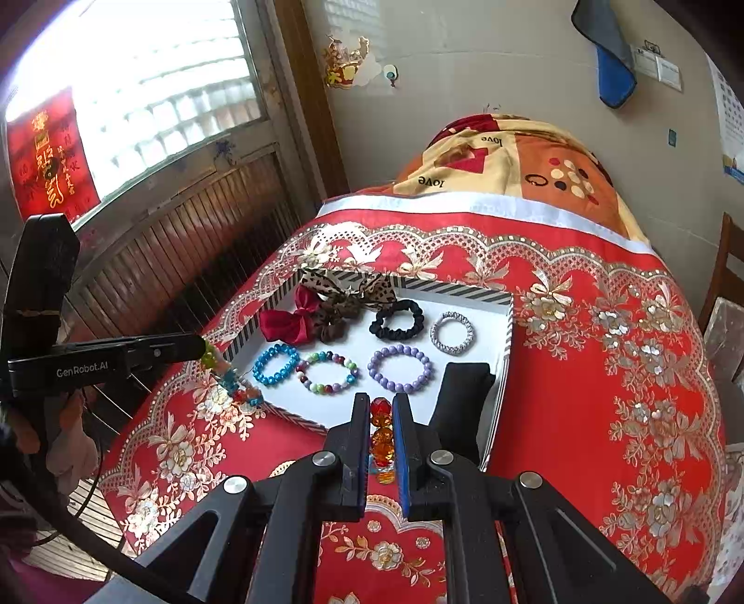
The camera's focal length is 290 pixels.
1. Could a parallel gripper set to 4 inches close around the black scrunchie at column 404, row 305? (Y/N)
Y
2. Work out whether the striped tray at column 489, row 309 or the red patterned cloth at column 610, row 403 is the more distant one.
Looks like the striped tray.
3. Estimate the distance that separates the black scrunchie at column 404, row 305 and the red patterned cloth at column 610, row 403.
28.9 centimeters or so.
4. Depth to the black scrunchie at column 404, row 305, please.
It's about 37.2 centimeters away.
